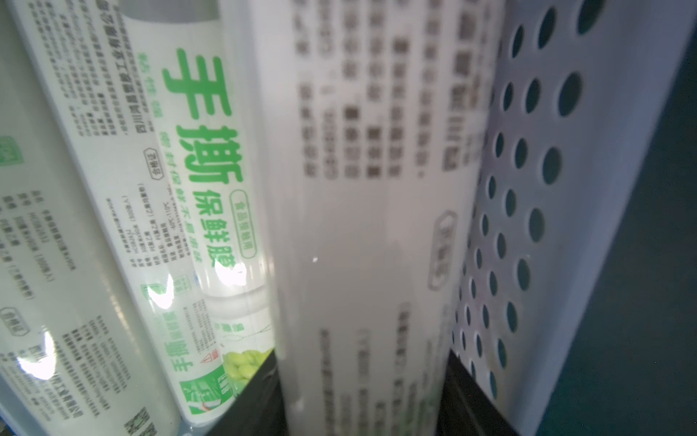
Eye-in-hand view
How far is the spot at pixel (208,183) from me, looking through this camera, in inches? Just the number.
3.8

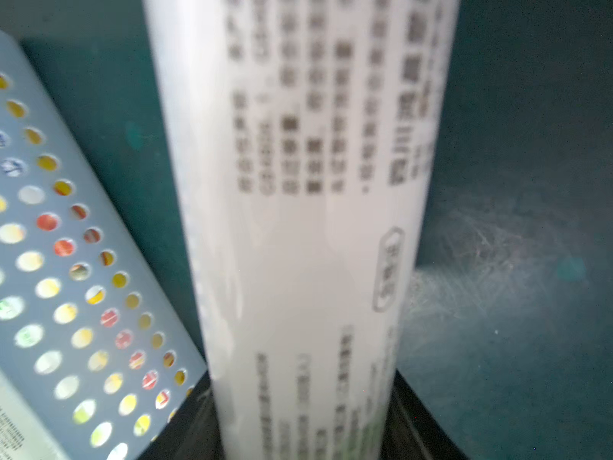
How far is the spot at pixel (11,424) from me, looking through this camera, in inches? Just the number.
4.5

